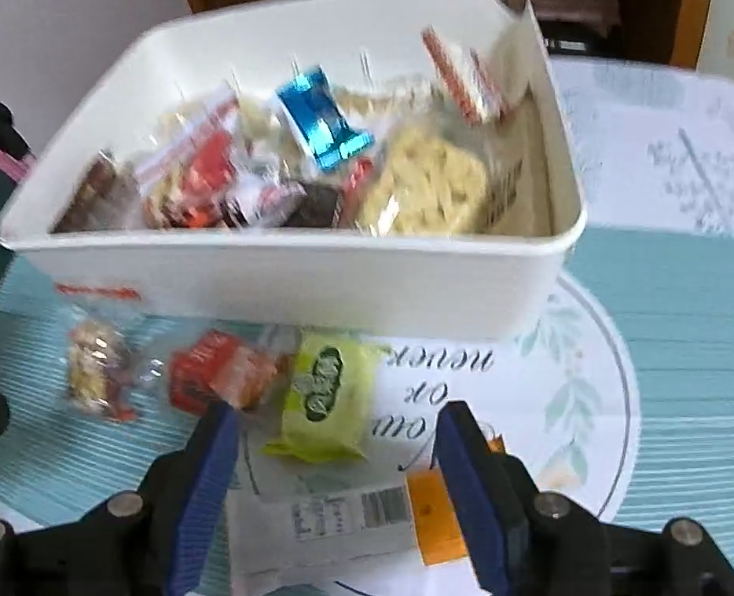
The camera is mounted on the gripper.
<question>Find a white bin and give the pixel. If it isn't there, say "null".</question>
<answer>304,280</answer>
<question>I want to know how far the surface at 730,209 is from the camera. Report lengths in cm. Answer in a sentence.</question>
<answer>The distance between the lens and the surface at 730,209 is 25.6 cm.</answer>
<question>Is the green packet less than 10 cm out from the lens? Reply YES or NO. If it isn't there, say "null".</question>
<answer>NO</answer>
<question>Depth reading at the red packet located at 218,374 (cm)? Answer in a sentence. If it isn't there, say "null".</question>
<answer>The z-distance from the camera to the red packet located at 218,374 is 21.5 cm.</answer>
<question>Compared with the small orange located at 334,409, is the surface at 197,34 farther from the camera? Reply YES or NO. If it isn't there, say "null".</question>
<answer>null</answer>
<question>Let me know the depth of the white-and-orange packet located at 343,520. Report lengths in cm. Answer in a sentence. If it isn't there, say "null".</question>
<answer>The white-and-orange packet located at 343,520 is at a depth of 18.3 cm.</answer>
